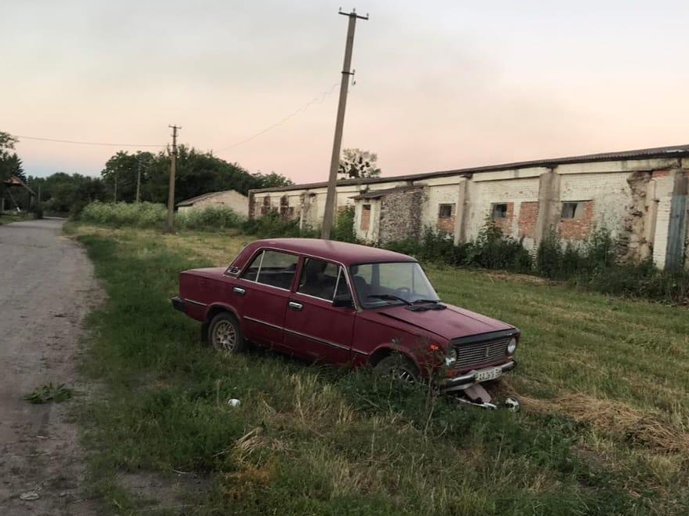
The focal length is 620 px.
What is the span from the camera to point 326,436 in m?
4.83

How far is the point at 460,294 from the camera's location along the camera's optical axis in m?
14.7

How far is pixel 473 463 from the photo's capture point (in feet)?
14.4

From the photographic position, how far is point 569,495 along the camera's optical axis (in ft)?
12.2

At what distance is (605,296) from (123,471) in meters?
15.2

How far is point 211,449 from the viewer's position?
451 centimetres

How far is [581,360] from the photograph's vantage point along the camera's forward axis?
8.29 meters

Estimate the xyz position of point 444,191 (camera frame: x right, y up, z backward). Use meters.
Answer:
(4.47, 2.93, -27.91)

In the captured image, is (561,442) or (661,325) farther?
(661,325)

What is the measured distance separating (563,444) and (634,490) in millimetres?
661

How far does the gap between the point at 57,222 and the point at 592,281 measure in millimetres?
63853

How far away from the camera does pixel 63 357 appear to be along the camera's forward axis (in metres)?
7.68

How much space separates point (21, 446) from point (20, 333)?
4.46 meters

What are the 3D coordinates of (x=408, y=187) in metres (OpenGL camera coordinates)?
(3.07, 3.33, -30.08)

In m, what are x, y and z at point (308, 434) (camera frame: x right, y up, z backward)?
(-0.28, -1.41, -4.91)

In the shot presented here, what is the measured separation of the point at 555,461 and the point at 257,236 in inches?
1610

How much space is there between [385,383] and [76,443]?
2.65m

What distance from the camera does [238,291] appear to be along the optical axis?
25.1 feet

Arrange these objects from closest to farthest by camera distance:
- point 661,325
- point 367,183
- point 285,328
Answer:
point 285,328 → point 661,325 → point 367,183

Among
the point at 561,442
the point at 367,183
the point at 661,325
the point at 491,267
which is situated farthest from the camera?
the point at 367,183

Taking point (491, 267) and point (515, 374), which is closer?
point (515, 374)

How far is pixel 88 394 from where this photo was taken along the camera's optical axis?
6.19 metres

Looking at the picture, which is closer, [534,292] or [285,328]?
[285,328]
